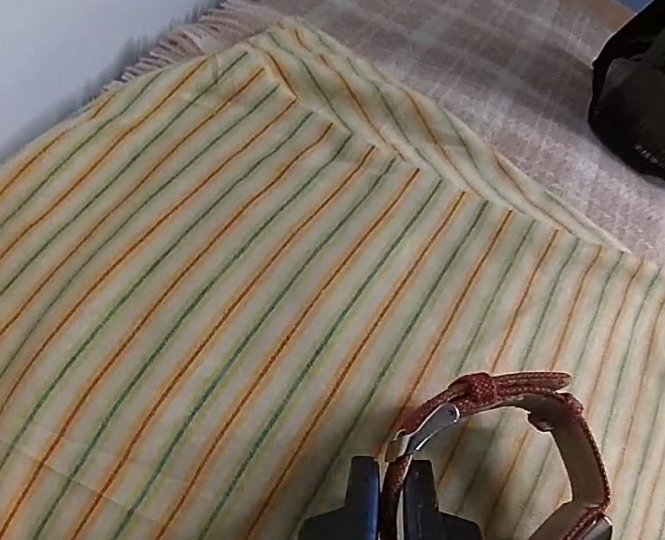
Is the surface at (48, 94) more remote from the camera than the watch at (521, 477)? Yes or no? Yes
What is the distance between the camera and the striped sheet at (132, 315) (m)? 0.140 m
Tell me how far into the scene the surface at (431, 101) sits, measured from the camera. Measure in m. 0.200 m
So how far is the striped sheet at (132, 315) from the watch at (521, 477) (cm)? 12.0 cm
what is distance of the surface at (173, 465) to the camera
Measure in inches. 4.8 in
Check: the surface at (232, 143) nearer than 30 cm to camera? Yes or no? Yes
